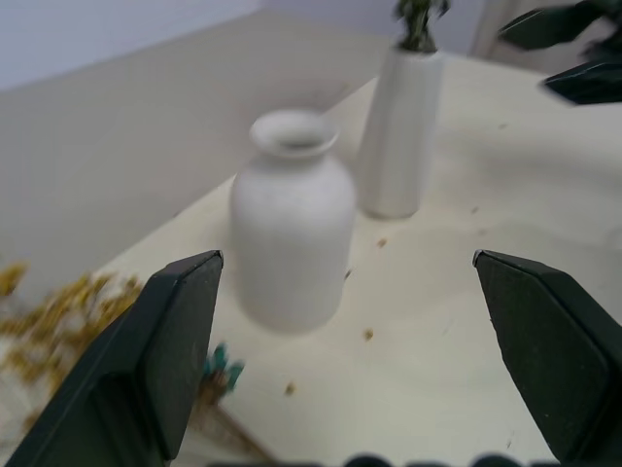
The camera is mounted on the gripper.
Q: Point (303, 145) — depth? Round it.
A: 21 centimetres.
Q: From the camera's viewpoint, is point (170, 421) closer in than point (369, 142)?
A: Yes.
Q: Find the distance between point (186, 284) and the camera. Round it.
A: 8 centimetres.
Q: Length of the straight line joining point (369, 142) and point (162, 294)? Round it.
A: 28 centimetres.
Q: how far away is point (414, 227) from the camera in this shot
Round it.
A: 36 centimetres.
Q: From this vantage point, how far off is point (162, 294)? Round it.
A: 7 centimetres.
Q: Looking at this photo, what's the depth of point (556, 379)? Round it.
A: 7 centimetres.
